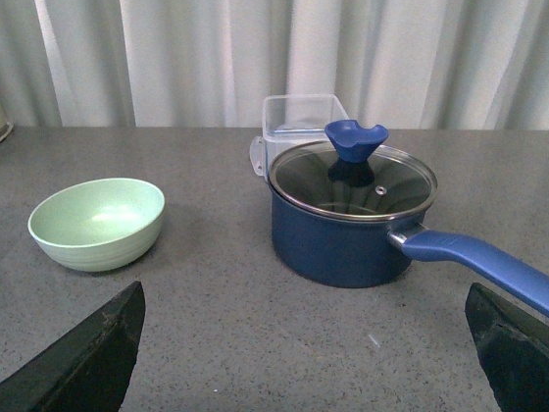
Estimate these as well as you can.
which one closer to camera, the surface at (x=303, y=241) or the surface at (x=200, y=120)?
the surface at (x=303, y=241)
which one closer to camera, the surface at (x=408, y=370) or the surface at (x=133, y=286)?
the surface at (x=133, y=286)
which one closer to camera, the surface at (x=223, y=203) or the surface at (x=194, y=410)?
the surface at (x=194, y=410)
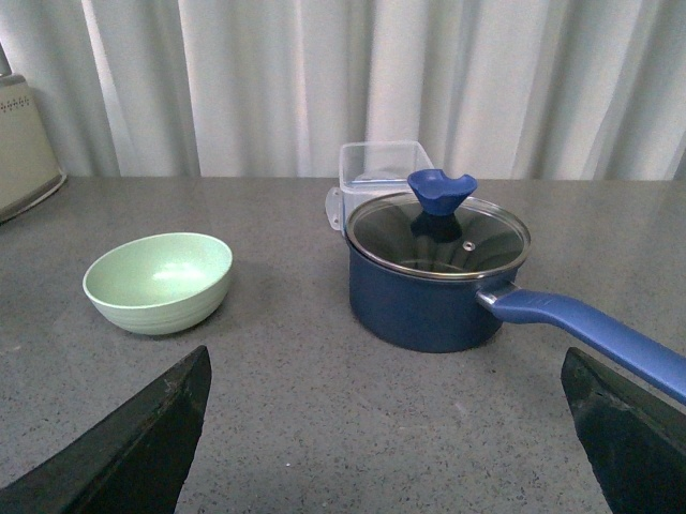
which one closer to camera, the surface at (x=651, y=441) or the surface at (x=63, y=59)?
the surface at (x=651, y=441)
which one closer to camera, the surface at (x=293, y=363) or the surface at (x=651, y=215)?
the surface at (x=293, y=363)
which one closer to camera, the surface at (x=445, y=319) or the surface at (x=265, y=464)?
the surface at (x=265, y=464)
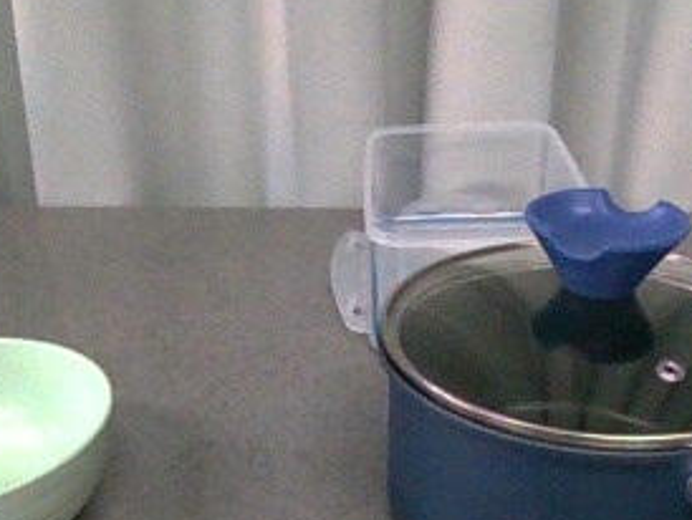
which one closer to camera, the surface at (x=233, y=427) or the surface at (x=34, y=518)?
the surface at (x=34, y=518)
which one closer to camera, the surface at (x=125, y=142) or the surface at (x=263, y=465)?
the surface at (x=263, y=465)
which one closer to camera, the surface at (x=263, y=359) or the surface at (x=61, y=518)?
the surface at (x=61, y=518)
